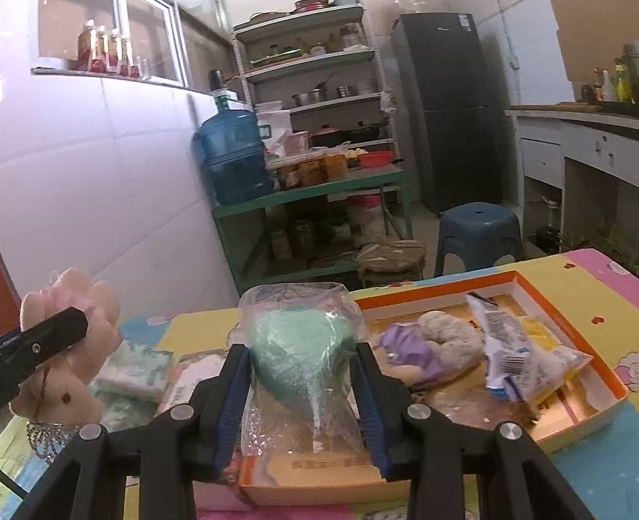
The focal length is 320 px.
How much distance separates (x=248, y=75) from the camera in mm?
1980

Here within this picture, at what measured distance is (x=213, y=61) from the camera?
192.2 centimetres

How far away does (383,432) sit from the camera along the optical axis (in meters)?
0.072

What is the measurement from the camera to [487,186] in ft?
6.869

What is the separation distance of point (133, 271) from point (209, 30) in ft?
6.392

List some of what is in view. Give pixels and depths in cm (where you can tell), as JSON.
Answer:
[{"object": "clear plastic bag", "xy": [300, 351]}, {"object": "blue stool", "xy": [478, 228], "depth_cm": 96.5}, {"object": "blue water jug", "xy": [234, 155]}, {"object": "dark fridge", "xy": [450, 104], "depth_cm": 186.0}, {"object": "snack packet", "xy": [512, 362], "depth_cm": 18.5}, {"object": "orange-rimmed cardboard tray", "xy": [615, 387]}]

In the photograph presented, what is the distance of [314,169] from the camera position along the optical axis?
125.3 cm

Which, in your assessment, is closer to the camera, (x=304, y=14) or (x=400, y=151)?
(x=304, y=14)

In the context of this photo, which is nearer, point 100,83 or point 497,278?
point 497,278

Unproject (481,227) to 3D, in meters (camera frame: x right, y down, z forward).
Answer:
(0.548, -0.113, 0.964)

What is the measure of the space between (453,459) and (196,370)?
0.251 metres

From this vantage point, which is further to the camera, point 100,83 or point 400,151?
point 400,151

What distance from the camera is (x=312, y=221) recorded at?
2.068 meters

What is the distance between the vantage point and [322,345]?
0.326 ft

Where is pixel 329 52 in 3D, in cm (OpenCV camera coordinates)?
(10.6, -166.4, 214.9)

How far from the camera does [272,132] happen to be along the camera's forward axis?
5.162 ft

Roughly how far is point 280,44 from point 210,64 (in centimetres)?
65.7

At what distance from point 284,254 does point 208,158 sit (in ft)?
2.982
